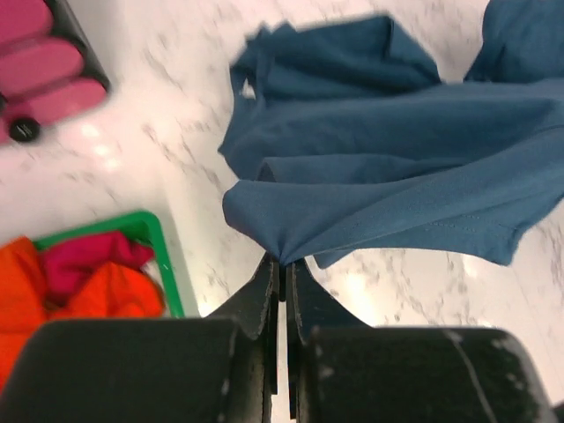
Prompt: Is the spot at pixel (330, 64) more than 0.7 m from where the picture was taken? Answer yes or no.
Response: no

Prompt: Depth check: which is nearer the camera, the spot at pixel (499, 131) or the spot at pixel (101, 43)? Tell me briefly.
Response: Pretty sure it's the spot at pixel (499, 131).

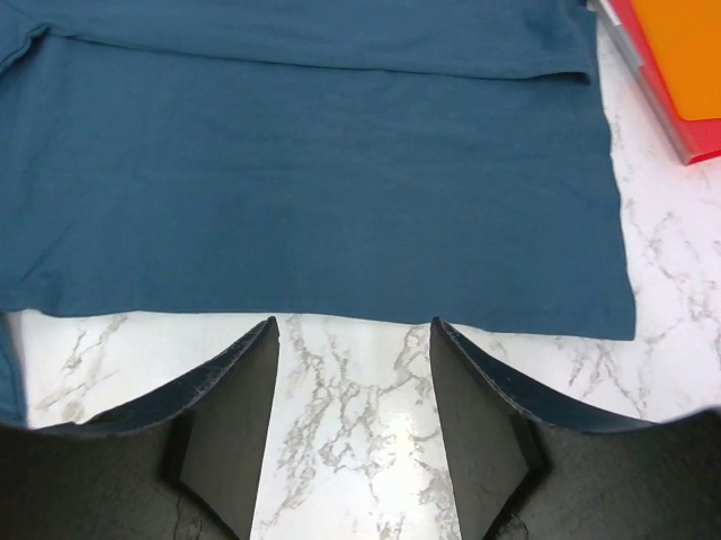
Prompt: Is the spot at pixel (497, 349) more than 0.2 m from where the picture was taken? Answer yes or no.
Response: yes

